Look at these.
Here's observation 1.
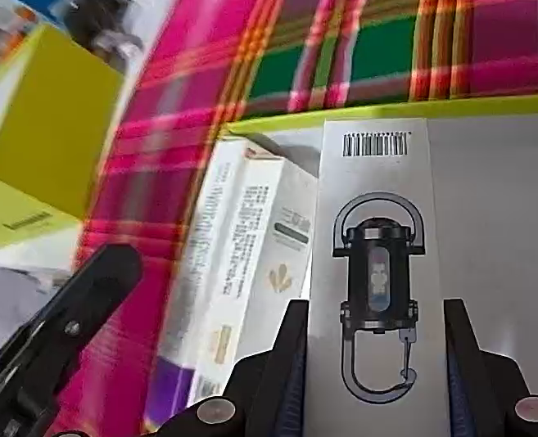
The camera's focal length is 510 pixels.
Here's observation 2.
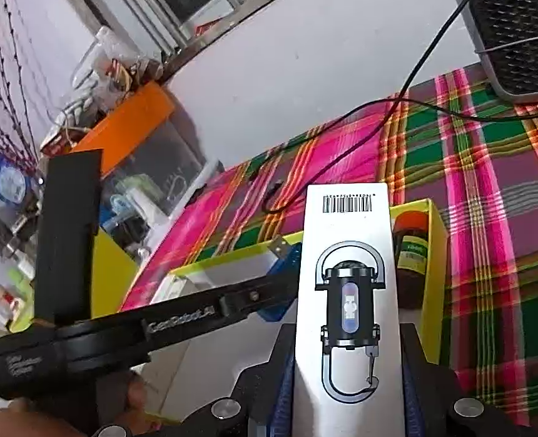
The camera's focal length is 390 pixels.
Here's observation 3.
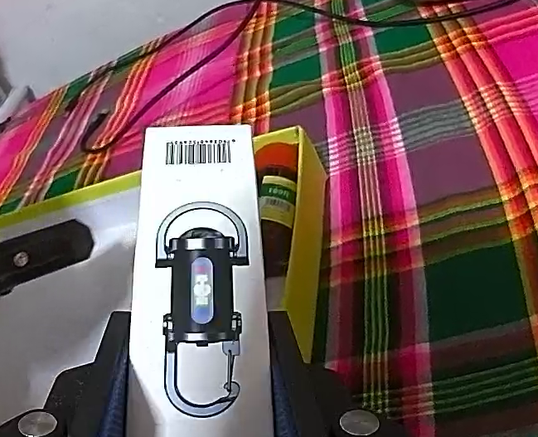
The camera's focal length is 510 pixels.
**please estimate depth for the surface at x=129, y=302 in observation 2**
51.7 cm

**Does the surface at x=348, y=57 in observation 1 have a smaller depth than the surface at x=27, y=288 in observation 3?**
Yep

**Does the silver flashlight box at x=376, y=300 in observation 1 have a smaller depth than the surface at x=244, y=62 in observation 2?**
Yep

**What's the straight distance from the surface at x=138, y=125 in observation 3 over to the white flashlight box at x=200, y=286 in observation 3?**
30.7 cm

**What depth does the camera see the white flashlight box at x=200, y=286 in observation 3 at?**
11.2 cm

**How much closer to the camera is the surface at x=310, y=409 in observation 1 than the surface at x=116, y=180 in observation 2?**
60.6 cm

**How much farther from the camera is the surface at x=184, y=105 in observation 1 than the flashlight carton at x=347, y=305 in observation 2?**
24.1 cm

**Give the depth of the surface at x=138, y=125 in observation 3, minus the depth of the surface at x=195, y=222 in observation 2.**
-18.7 cm

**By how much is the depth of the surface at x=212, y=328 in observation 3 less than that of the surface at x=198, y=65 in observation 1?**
25.3 cm

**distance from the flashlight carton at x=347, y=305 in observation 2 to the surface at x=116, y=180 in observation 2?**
68.4 cm

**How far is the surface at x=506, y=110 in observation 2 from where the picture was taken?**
29.5 cm

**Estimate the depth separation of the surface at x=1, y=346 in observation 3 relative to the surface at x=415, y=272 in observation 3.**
8.0 cm

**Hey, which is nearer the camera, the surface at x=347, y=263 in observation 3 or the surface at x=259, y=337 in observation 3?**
The surface at x=259, y=337 in observation 3

